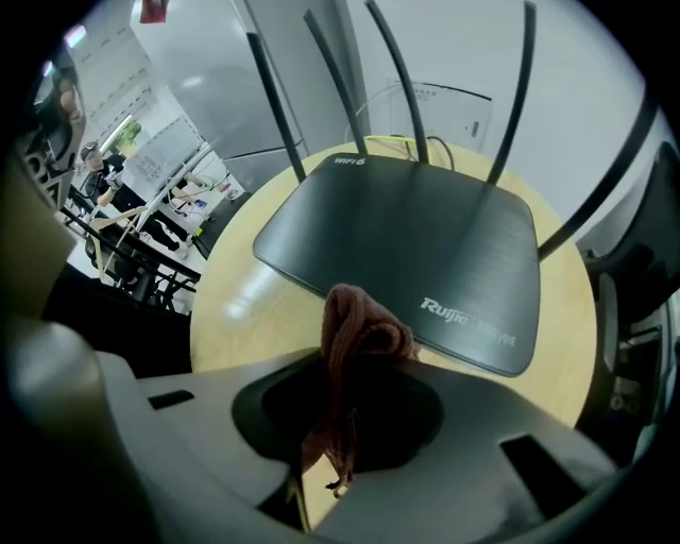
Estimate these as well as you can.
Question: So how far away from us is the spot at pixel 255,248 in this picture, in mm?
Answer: Around 149 mm.

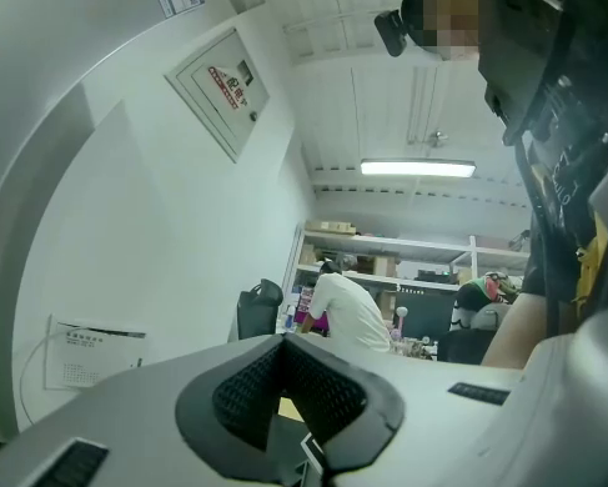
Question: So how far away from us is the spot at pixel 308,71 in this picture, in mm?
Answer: Around 1248 mm.

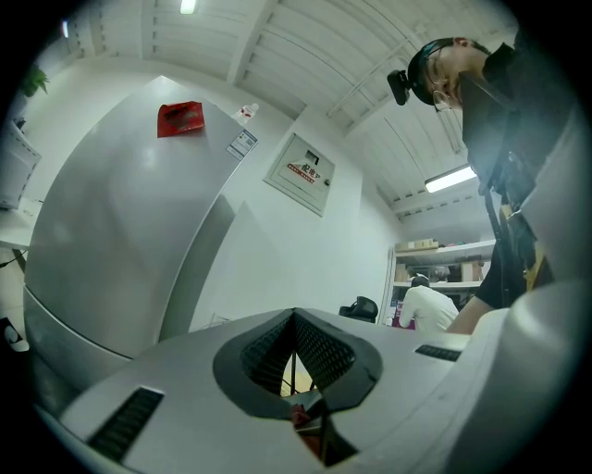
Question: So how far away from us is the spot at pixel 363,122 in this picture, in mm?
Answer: Around 1170 mm.

